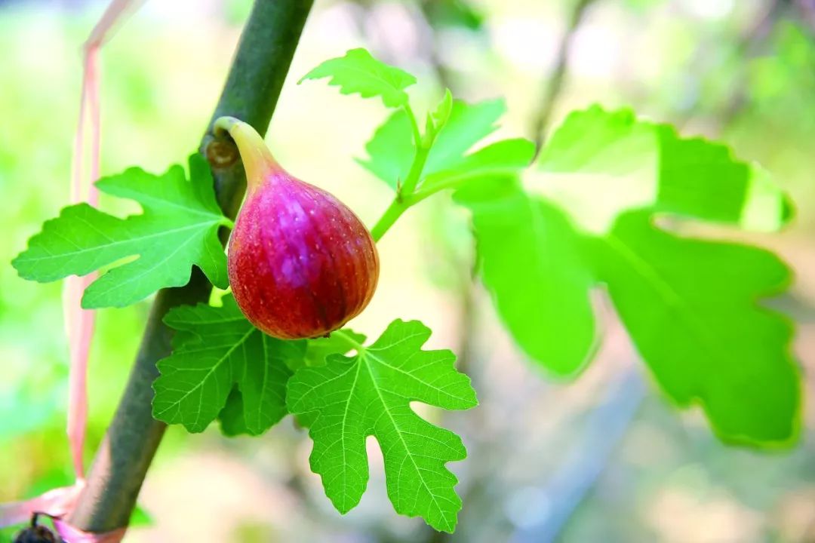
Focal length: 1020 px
The estimated depth of the small new leaf at [134, 235] from the camera is 27.5 cm.
The ripe purple fig at [295, 249] lies at a distance from the small new leaf at [134, 235] of about 5.6 cm.
Of the ripe purple fig and the spot at pixel [580, 290], the one with the larger depth is the spot at pixel [580, 290].
Comparing the spot at pixel [176, 246] with the spot at pixel [728, 338], the object at greater depth is the spot at pixel [728, 338].
